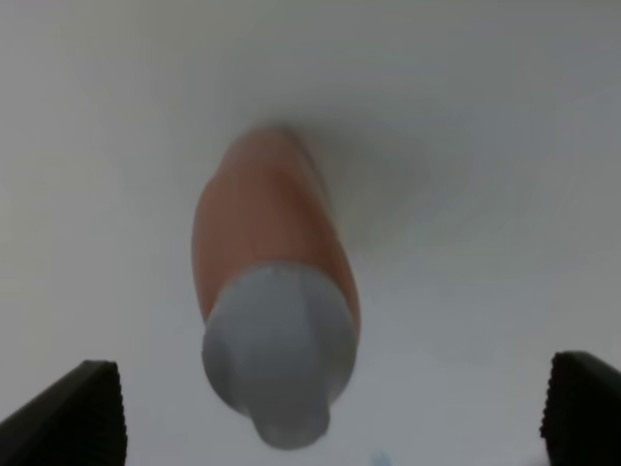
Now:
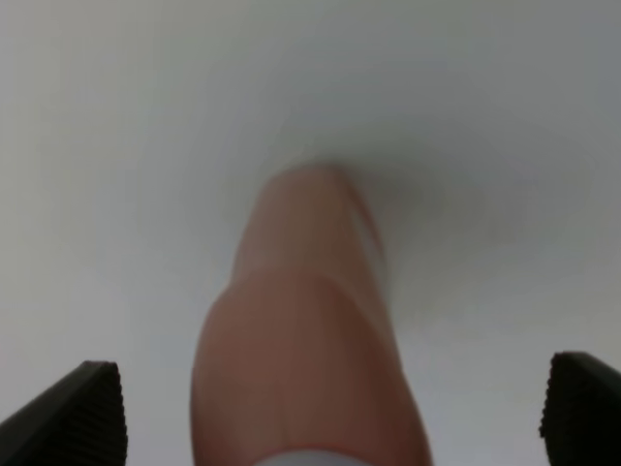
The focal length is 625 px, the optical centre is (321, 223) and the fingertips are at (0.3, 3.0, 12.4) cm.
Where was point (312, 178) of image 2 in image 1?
[267, 135]
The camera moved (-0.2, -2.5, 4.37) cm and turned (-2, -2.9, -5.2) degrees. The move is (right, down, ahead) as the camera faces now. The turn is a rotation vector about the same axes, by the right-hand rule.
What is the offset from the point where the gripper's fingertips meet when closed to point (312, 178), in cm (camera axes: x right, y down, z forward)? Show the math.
Same point in image 1: (267, 135)
Lens distortion: small
With the camera's turn undone = (267, 135) rotated by (2, 2.9, 5.2) degrees = (308, 110)
Shift in y = 110 - 178 = -68 px
Pixels from centre = 110 - 223 = -113 px
Depth = (focal length * move down - pixels from centre * move ahead) / shift = (625 * (-2.5) - (-113) * 4.37) / (-68) = (-1562.5 - (-493.81)) / (-68) = -1068.69 / (-68) = 15.7 cm
Right of the camera = (x - centre x) * depth / focal length = (312 - 321) * 15.7 / 625 = -0.2 cm
Down from the camera = (y - centre y) * depth / focal length = (178 - 223) * 15.7 / 625 = -1.1 cm
Offset = (right, down, depth) - fingertips = (-0.2, -1.1, 15.7) - (0.3, 3.0, 12.4) = (-0.5, -4.1, 3.3) cm
Would the fingertips close on that exact spot? no
